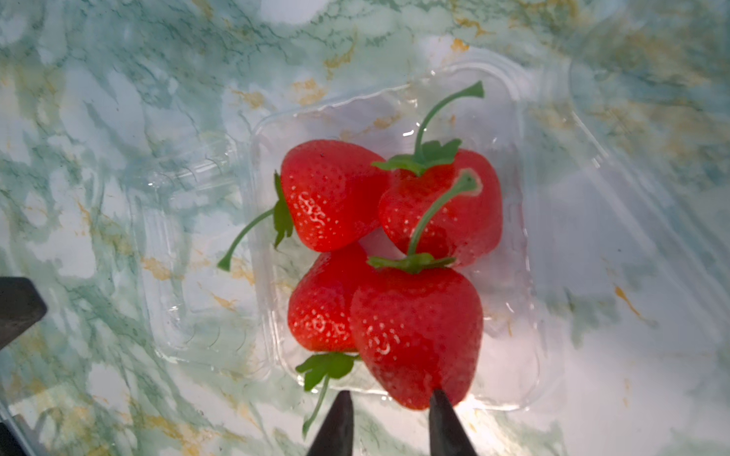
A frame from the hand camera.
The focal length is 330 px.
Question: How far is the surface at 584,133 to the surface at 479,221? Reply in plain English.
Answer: The surface at 584,133 and the surface at 479,221 are 4.8 centimetres apart.

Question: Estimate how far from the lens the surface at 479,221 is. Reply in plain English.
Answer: The camera sees the surface at 479,221 at a depth of 10.0 centimetres.

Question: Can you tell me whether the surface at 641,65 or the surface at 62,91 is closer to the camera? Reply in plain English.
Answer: Of the two, the surface at 641,65 and the surface at 62,91, the one nearest the camera is the surface at 641,65.

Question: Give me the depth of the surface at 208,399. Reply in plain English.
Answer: Measured from the camera, the surface at 208,399 is 19.5 centimetres away.

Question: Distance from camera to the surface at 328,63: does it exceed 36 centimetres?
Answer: No.

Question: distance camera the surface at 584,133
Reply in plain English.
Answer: Along the camera's viewing axis, the surface at 584,133 is 10.8 centimetres out.

